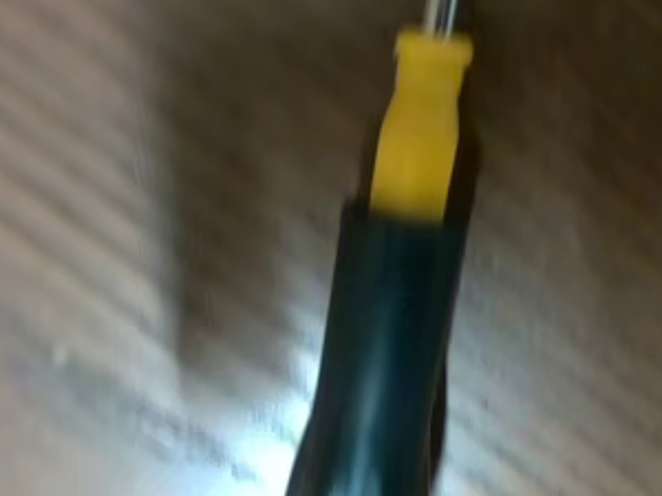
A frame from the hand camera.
the point at (235, 190) distance from lens: 11.6 centimetres
the screwdriver at (385, 369) distance from lens: 10.2 centimetres
the point at (471, 270) distance from lens: 11.3 centimetres
the point at (411, 349) distance from lens: 10.1 centimetres
the point at (552, 195) distance from lens: 10.8 centimetres
the point at (376, 16) distance from lens: 10.6 centimetres
the point at (409, 411) range from camera: 10.4 centimetres
